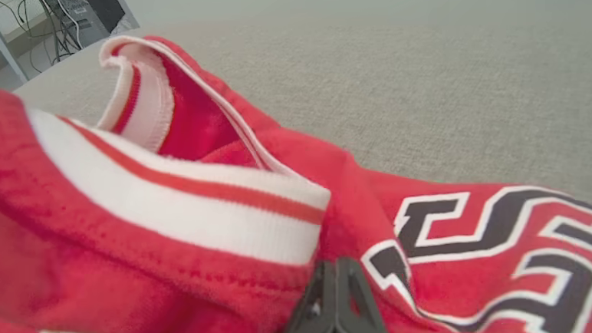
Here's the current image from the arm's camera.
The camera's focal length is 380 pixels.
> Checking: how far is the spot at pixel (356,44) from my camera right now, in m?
That's 0.273m.
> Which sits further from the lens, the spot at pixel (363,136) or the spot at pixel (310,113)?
I think the spot at pixel (310,113).
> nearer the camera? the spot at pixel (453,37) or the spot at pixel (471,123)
The spot at pixel (471,123) is nearer.
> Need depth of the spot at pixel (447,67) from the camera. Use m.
Maybe 0.217m.
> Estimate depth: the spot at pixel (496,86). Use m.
Its depth is about 0.188m.
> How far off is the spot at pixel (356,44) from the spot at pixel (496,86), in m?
Just about 0.111m.
